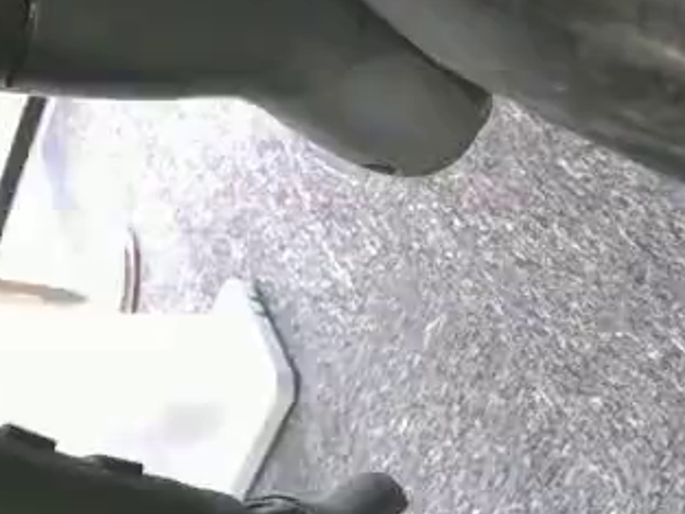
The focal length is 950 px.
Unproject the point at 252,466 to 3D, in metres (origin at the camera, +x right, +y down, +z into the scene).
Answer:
(-0.098, 0.242, 1.114)

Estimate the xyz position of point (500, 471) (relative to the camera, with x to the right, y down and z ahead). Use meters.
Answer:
(0.139, 0.189, 0.819)

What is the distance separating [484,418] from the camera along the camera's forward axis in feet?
2.778

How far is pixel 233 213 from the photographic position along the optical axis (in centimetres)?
138.8

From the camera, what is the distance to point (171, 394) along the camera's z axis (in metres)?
1.141

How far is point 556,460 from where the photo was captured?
76.2 cm

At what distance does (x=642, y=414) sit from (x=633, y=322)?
73 mm

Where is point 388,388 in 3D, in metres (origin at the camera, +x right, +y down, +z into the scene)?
(0.050, 0.136, 0.985)

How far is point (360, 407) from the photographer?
40.32 inches

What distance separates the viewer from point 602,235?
2.508 ft

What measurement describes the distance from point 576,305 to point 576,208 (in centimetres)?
8.5

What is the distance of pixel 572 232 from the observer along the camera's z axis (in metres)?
0.796

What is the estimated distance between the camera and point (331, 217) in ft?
3.783

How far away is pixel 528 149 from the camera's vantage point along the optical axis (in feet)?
2.847
